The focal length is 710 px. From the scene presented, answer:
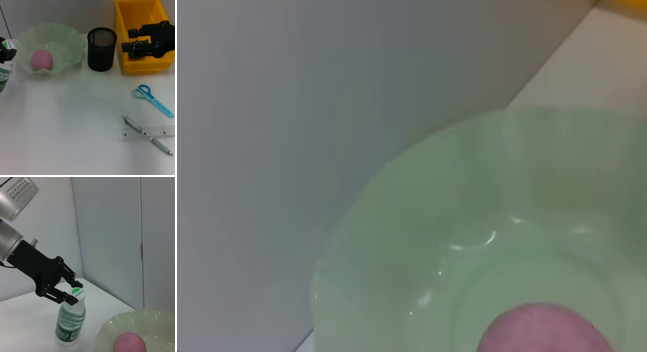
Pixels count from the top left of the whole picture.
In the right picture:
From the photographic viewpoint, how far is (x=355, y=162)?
40.5cm

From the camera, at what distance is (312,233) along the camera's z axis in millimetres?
404

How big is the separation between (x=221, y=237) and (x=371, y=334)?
0.098 meters

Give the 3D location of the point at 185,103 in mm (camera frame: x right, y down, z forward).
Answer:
(-99, -32, 313)

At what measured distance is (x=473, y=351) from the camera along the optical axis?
38.6 centimetres

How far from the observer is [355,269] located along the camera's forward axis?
1.299 feet

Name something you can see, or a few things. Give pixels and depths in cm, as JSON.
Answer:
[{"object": "plate", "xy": [371, 290], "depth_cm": 39.8}]

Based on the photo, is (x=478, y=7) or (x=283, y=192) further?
(x=478, y=7)

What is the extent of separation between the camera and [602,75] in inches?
18.67

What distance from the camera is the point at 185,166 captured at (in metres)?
0.327

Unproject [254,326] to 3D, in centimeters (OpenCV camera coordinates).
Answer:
(-8.9, 8.5, 40.1)

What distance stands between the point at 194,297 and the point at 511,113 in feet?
0.652

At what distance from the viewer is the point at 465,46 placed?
43.3 centimetres

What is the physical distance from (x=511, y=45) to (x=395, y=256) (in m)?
0.161

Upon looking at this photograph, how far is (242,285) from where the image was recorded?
382mm

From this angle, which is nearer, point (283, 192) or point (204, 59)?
point (204, 59)

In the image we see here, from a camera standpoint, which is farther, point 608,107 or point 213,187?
point 608,107
